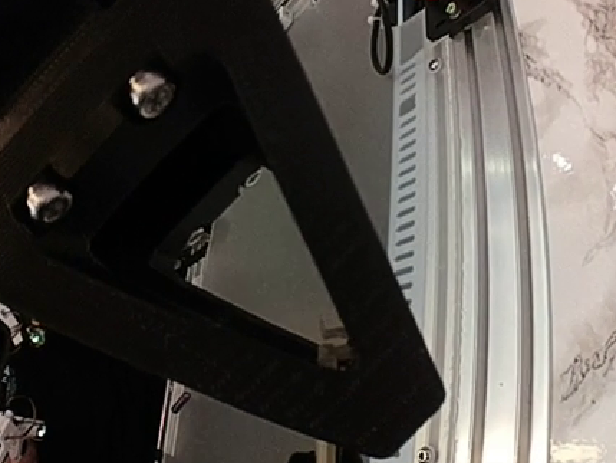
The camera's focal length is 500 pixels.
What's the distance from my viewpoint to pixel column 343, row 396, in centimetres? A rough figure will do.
7

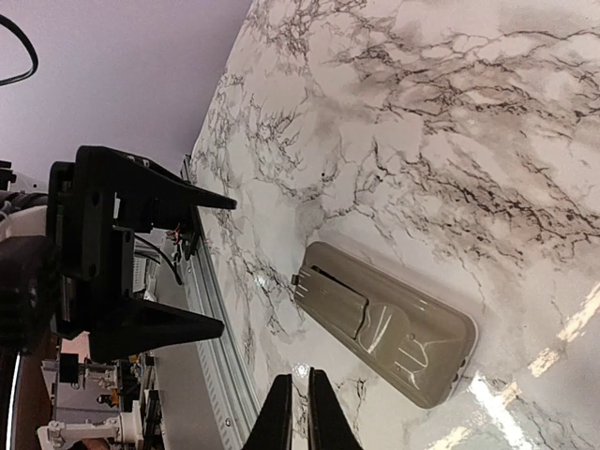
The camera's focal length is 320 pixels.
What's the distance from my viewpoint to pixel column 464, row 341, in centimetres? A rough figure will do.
12

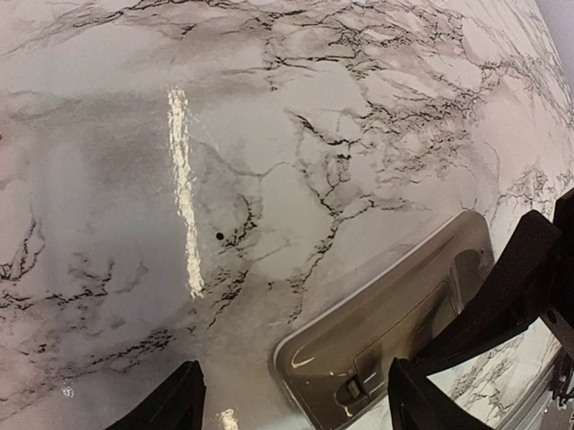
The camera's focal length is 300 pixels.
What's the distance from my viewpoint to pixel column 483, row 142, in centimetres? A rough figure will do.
18

